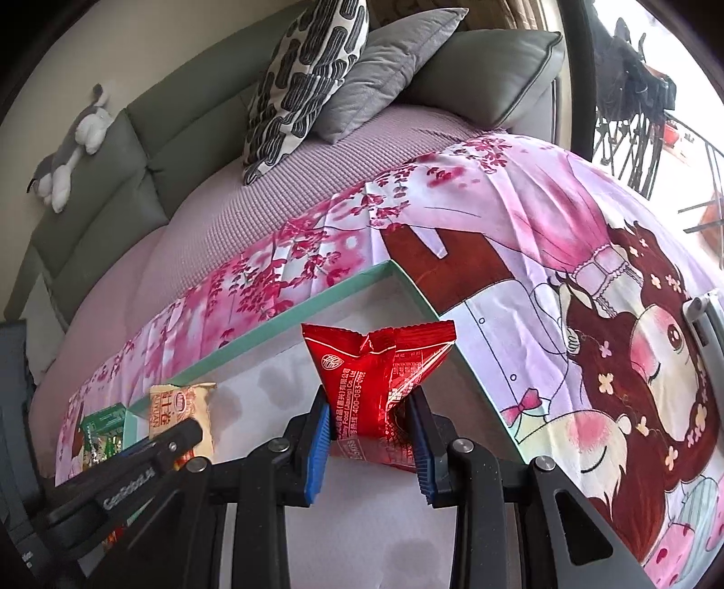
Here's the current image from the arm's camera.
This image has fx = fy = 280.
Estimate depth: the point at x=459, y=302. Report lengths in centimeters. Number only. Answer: 18.3
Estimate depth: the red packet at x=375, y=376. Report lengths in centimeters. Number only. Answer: 10.9
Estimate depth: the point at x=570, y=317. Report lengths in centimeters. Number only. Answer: 14.6
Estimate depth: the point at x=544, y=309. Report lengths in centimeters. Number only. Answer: 15.7
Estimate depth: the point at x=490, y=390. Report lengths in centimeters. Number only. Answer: 14.3
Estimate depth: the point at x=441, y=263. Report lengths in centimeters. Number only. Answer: 20.8
